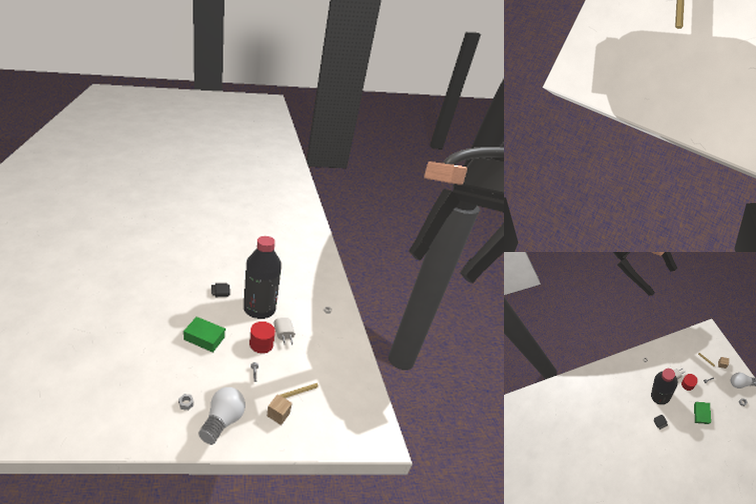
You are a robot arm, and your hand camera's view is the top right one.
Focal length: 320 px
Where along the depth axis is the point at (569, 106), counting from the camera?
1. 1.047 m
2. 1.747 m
1.

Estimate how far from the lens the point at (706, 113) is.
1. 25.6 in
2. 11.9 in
2.

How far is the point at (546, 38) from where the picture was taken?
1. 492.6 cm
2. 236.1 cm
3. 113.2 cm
3.

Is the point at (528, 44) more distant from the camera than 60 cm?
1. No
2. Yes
2.

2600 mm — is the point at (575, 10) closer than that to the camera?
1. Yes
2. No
1.

